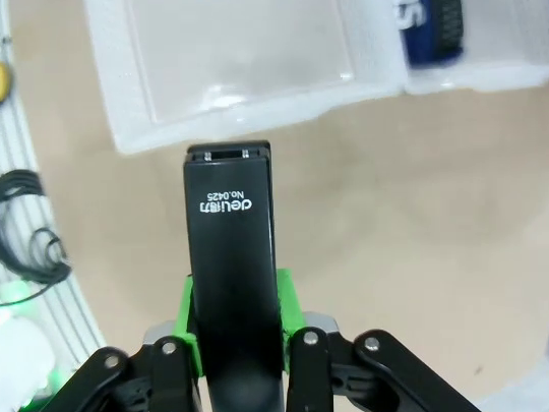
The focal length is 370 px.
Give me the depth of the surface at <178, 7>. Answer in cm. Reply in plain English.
It's 28.8 cm away.

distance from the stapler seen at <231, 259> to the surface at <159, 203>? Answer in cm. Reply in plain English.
I get 24.0 cm.

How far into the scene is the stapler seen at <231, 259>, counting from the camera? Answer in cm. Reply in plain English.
11.6 cm, roughly.

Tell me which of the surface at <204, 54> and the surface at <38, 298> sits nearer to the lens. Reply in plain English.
Closer: the surface at <204, 54>

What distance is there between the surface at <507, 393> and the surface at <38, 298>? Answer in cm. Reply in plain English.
Estimated: 188.0 cm.

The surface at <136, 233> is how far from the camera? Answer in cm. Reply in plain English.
34.2 cm or so.

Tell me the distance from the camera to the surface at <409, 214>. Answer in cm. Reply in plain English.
Around 35.9 cm.

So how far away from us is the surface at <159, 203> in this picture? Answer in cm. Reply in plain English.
I'd say 33.6 cm.

